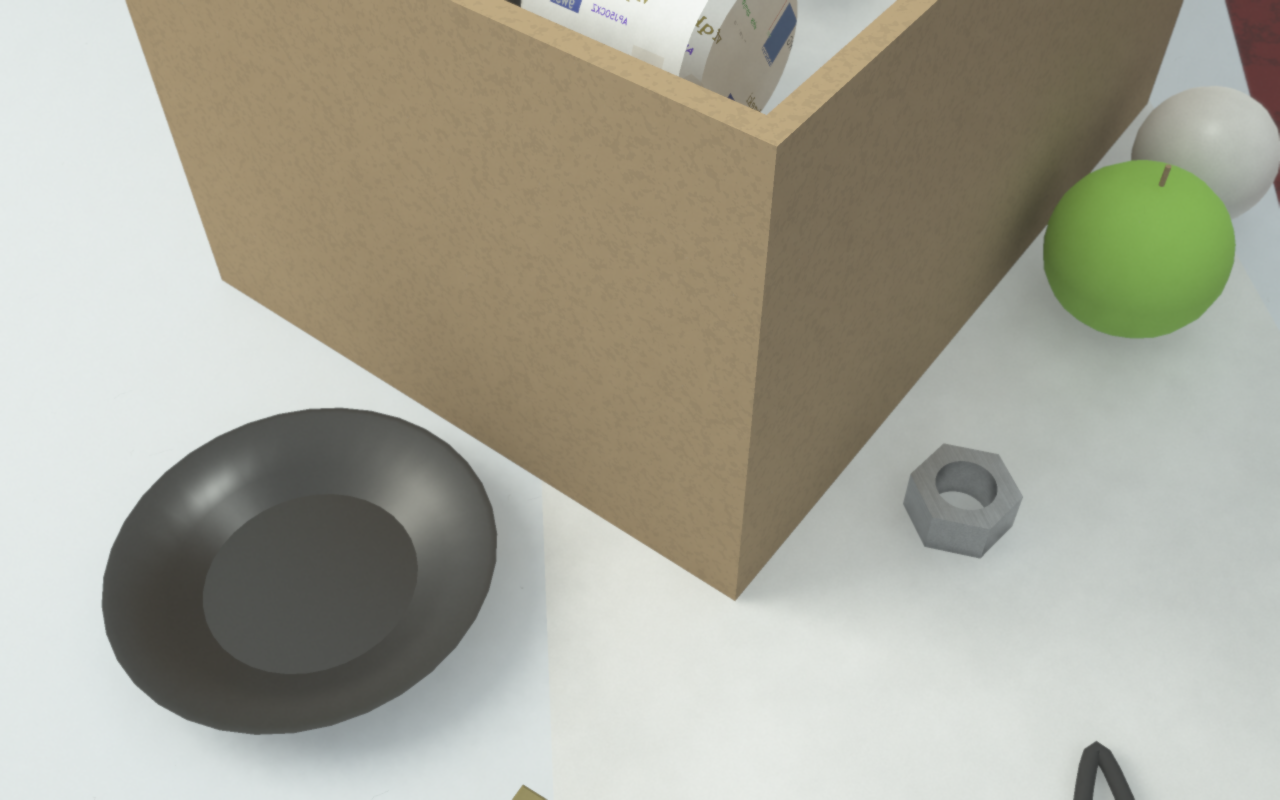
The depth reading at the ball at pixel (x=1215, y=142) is 0.59 m.
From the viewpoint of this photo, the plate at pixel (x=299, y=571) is 0.51 m away.
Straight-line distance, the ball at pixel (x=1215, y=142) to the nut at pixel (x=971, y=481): 0.21 m.
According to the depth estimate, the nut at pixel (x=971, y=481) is 0.53 m from the camera.
